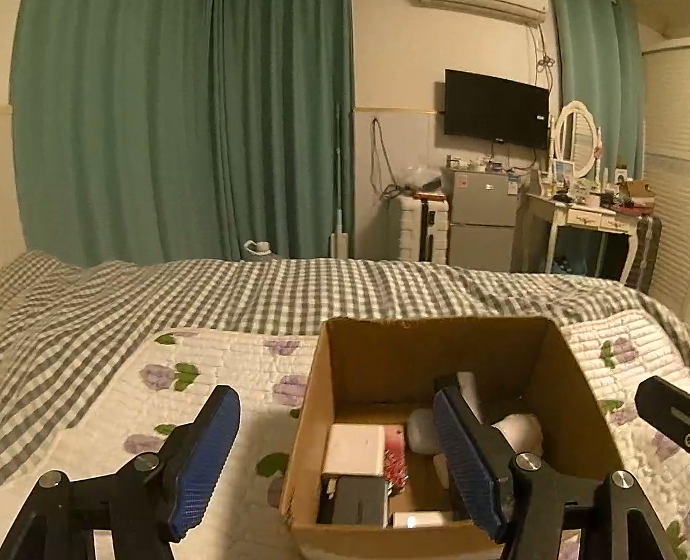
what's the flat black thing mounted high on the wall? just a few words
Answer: a tv screen
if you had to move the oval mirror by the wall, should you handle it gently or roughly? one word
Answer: gently
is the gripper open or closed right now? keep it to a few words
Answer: it's open
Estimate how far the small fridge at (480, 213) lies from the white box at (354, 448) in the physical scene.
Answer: 181.1 centimetres
